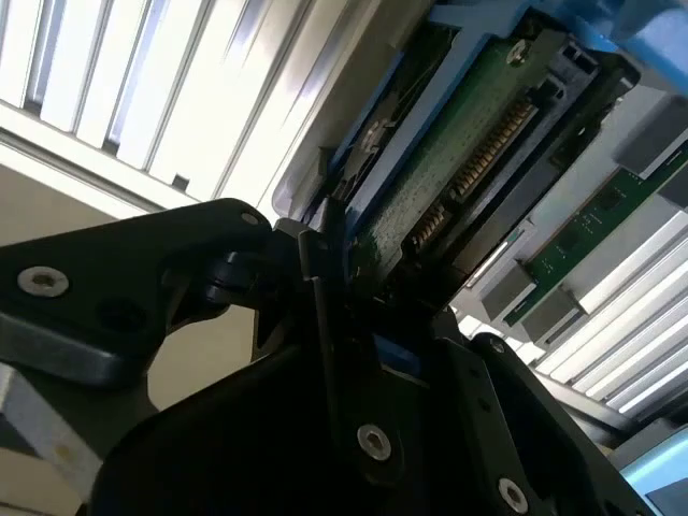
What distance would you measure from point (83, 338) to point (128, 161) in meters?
0.201

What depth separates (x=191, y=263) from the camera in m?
0.094

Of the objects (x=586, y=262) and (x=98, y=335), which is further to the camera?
(x=586, y=262)

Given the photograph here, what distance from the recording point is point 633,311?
0.285 m

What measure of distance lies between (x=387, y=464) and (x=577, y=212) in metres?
0.220

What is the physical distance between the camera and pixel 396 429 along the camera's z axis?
0.070 metres

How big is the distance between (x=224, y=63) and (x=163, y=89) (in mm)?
35

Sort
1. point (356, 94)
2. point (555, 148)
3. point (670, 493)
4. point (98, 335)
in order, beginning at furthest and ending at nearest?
point (670, 493) > point (356, 94) > point (555, 148) > point (98, 335)

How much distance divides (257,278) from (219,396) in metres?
0.041

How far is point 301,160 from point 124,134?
101 millimetres

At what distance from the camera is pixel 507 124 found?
0.097m

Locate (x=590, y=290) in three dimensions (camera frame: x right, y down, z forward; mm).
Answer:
(163, 23, 277)

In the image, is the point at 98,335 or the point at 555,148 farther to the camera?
the point at 555,148

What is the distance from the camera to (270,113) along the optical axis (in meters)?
0.219

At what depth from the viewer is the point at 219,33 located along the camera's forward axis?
0.654 ft

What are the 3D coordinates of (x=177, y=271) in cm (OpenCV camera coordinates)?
(-3.5, 0.3, 9.0)

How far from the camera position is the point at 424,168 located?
0.382ft

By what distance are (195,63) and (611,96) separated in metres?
0.185

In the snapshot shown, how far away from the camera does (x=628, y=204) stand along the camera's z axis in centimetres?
21.5

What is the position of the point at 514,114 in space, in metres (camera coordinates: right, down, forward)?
(0.039, -0.032, 0.096)

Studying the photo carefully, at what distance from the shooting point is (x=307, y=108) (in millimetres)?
216

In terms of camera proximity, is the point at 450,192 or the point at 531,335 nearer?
the point at 450,192

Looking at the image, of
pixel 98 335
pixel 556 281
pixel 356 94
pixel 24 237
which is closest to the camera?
pixel 98 335
